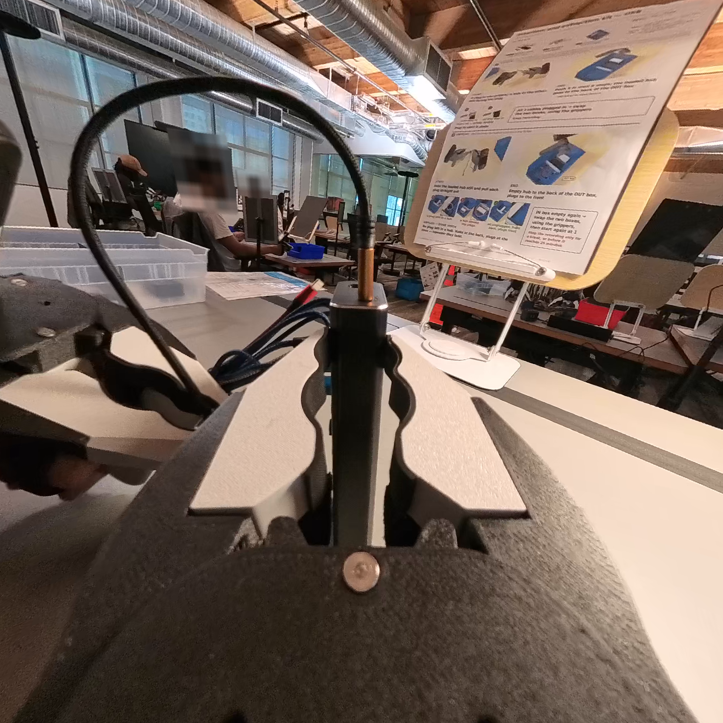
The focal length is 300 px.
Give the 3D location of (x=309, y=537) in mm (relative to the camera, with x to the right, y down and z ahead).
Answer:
(-34, 117, 202)

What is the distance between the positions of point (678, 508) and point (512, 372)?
24.8 cm

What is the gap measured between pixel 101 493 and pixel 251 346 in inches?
6.10

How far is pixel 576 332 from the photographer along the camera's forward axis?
144.1cm

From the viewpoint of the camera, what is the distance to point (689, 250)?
50.78 inches

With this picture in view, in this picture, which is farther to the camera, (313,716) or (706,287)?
(706,287)

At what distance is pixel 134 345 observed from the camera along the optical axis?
16.8cm

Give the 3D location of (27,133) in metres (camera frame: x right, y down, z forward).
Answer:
(-2.459, -1.677, 2.257)

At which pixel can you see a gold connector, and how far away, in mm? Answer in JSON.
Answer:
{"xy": [367, 272], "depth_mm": 124}

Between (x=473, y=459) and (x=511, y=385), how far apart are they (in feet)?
1.426

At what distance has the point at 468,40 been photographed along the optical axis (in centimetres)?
367.3

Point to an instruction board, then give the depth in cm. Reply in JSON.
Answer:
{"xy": [548, 156], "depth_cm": 43.6}

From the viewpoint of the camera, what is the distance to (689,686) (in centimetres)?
16.0

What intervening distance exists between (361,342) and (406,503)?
0.069 metres

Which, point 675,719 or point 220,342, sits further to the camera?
point 220,342

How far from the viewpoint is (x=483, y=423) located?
86 mm

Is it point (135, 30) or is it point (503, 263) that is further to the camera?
point (135, 30)

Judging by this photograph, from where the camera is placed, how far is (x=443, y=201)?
536 millimetres

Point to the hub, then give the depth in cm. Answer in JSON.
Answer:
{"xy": [358, 392], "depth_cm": 13.8}

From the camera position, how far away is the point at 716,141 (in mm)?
4396
